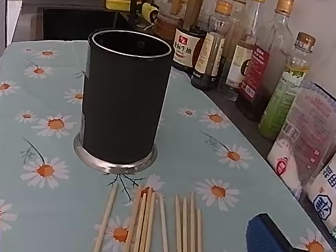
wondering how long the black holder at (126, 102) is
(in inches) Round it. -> I'd guess 7 inches.
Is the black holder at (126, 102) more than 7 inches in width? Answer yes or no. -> No.
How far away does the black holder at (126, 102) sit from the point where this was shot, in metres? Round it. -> Its depth is about 0.36 metres.
